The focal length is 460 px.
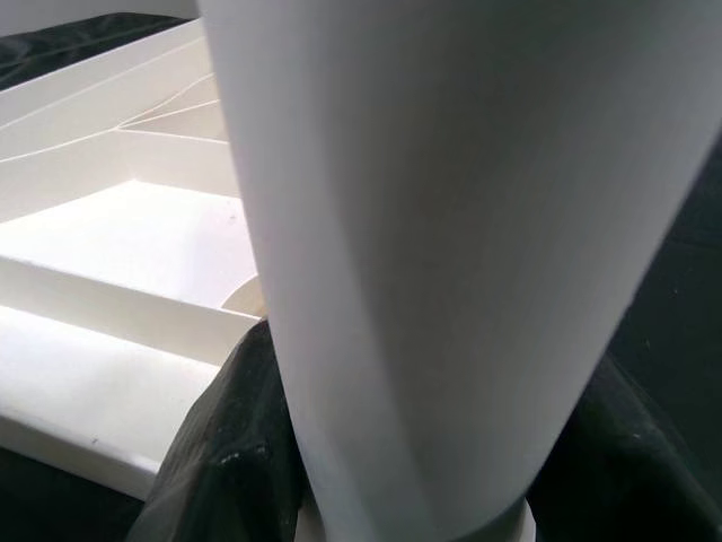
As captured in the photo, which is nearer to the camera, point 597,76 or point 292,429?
point 597,76

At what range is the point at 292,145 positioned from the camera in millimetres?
50

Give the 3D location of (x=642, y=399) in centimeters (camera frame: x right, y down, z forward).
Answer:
(3.8, 1.8, 6.1)

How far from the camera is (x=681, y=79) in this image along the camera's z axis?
43 mm

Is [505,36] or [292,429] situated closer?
[505,36]

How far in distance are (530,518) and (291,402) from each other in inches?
1.55

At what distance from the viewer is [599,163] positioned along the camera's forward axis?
0.150 ft

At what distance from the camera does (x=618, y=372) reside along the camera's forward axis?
2.50 inches

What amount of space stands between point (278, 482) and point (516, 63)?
5.5cm

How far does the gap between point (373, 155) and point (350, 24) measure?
0.012 meters

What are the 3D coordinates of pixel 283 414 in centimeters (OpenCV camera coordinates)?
(-1.0, 2.0, 6.0)

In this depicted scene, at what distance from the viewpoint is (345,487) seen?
60mm

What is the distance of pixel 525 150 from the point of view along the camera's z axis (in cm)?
4.4

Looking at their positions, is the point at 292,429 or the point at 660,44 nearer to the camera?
the point at 660,44

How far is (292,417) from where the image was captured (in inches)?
2.44

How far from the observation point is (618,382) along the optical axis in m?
0.061

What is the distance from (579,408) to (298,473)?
39mm

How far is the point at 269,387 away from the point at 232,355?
1.1 cm

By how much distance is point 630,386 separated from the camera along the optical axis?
6.2cm

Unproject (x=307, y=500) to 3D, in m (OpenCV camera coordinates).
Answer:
(-0.008, 0.034, 0.067)
